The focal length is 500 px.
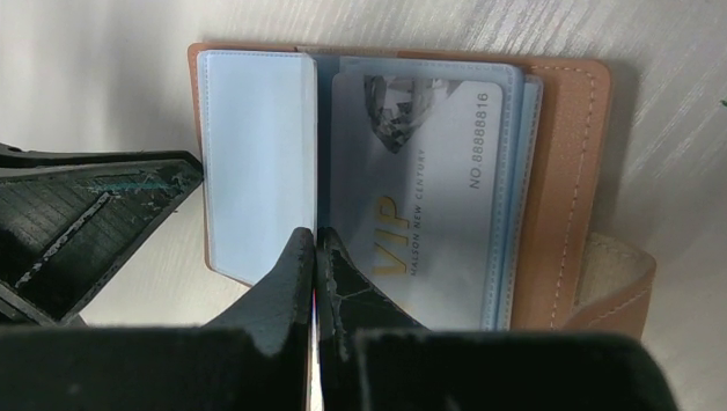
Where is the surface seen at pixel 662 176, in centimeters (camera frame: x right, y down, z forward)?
(7.0, -0.7, 12.3)

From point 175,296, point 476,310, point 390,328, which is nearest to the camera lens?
point 390,328

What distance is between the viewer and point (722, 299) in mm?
123

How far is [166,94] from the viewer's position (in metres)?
0.226

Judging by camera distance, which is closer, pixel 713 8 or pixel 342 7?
pixel 713 8

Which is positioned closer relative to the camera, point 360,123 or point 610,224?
point 610,224

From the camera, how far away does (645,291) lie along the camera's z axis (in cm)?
12.9

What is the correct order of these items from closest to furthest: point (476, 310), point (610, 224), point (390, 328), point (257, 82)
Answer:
point (390, 328)
point (610, 224)
point (476, 310)
point (257, 82)

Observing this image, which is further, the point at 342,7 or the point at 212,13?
the point at 212,13

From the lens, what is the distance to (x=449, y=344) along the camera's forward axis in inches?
1.36

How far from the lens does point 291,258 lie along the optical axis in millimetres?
113

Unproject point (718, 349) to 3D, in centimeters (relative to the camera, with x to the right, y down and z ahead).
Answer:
(8.3, 3.4, 12.6)

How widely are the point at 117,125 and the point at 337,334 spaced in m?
0.231

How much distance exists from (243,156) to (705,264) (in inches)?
5.79

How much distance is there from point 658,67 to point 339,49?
91mm

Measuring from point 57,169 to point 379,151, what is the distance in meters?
0.126

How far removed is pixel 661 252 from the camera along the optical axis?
12.8 centimetres

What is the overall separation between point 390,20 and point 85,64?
0.198 m

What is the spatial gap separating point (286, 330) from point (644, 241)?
3.82 inches

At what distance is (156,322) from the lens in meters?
0.280

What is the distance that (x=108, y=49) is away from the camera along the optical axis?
24.6 centimetres

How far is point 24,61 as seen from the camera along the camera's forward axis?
305mm

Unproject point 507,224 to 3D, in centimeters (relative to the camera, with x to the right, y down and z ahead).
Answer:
(4.0, 0.5, 14.3)
